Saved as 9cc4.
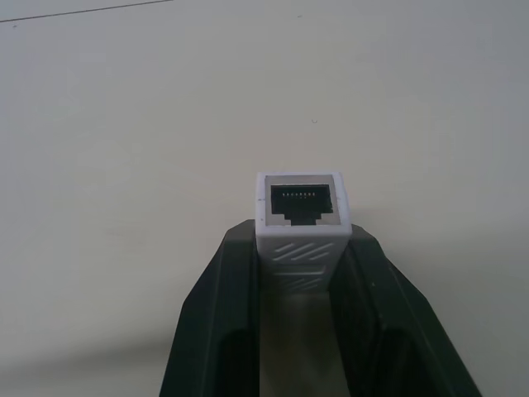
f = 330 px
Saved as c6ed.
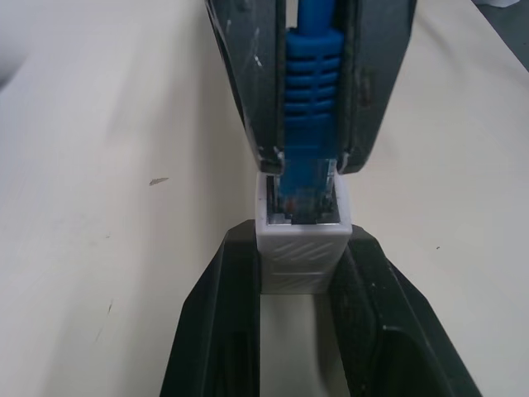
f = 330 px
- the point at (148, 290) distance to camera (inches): 3.8
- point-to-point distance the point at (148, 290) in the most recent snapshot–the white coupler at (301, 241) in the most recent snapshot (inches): 2.1
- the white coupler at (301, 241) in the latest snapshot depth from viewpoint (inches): 2.7
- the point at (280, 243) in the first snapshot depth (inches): 2.9
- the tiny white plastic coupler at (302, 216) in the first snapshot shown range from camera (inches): 2.9
